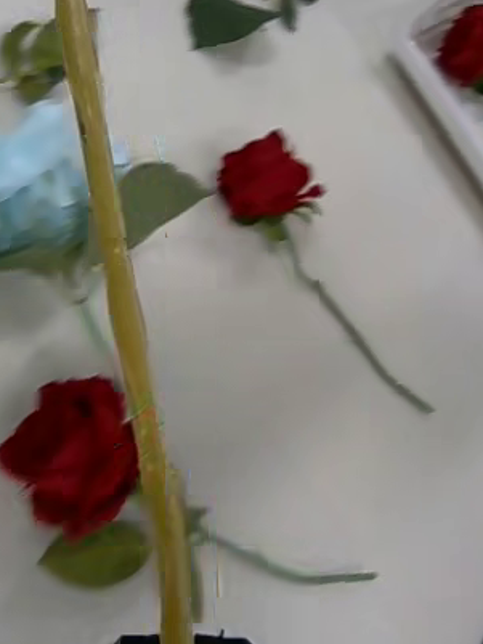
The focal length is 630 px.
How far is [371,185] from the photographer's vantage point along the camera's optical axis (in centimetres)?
68.4

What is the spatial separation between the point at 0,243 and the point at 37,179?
4.6 cm

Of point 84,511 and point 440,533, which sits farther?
point 440,533

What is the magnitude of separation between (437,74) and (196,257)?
0.507 meters

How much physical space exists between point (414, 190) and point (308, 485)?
0.384 metres

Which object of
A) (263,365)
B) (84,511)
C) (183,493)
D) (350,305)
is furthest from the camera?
(350,305)

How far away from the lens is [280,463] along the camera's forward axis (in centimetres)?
49.4

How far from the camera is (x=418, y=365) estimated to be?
2.069 feet

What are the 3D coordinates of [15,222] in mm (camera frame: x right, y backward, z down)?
(-135, -366, -59)

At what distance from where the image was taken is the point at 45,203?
1.214 ft

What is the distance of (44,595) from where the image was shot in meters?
0.361

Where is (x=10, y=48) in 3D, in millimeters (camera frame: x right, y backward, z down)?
(-175, -468, -208)

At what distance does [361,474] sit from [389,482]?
1.29 inches

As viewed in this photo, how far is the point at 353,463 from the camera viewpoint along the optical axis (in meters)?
0.539

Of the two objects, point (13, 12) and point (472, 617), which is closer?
point (13, 12)

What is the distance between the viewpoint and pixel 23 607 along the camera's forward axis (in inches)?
13.87

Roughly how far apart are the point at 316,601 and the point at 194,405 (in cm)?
17.4

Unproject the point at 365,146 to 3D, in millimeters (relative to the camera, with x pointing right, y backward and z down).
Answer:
(132, -699, -189)

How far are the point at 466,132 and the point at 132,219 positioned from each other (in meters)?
0.500

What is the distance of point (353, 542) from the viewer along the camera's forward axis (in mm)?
512

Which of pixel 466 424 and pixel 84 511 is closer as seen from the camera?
pixel 84 511

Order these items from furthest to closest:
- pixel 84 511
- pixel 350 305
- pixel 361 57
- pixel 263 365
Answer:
pixel 361 57 → pixel 350 305 → pixel 263 365 → pixel 84 511

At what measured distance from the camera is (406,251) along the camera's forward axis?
26.85 inches
